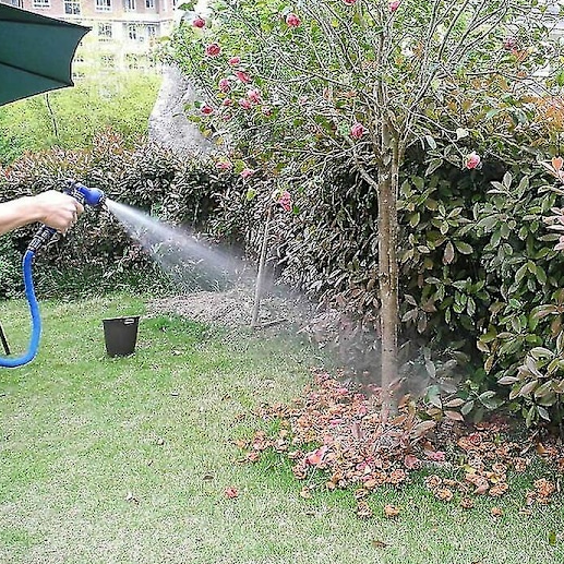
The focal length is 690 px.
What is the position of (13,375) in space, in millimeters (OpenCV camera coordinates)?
(-1220, 427, 3181)

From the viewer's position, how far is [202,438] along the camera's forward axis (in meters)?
2.41

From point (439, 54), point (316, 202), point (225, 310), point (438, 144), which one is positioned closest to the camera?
point (439, 54)

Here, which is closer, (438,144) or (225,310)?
(438,144)

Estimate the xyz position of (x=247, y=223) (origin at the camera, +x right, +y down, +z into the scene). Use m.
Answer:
(-0.21, -0.36, 4.22)

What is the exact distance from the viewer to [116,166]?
5.07 m

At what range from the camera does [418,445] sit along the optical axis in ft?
7.03

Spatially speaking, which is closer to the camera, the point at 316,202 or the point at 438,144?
the point at 438,144

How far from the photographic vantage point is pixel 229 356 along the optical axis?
11.0 feet

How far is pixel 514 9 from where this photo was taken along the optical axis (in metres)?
1.87

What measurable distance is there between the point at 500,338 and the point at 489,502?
0.47 m

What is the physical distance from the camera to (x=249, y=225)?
4208 mm

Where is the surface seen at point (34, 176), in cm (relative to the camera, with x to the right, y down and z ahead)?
(-182, -78, 514)

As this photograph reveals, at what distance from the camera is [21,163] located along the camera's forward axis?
5.48 m

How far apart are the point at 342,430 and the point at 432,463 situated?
1.18 feet

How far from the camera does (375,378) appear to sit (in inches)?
107

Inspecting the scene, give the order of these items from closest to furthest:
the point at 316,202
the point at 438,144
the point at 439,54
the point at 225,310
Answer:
the point at 439,54 < the point at 438,144 < the point at 316,202 < the point at 225,310

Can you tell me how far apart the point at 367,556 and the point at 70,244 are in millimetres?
3973

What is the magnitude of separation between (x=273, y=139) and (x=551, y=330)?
107 cm

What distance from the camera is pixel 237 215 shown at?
4265 mm

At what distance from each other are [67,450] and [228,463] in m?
0.58

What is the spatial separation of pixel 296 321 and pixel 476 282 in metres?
1.57

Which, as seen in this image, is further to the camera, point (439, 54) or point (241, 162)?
point (241, 162)
